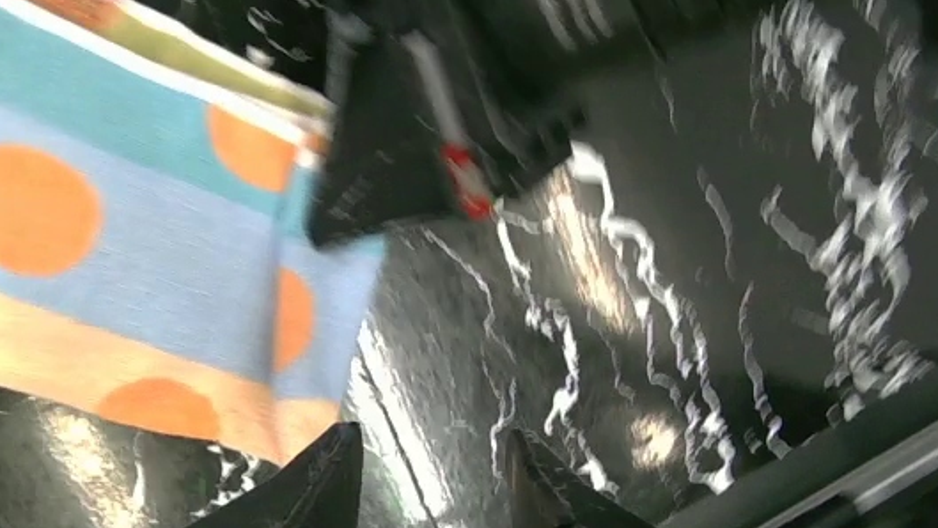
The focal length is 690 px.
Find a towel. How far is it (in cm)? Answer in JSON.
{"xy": [91, 247], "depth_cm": 24.0}
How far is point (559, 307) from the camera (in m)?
0.306
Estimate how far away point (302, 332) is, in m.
0.264
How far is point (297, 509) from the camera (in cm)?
9.6
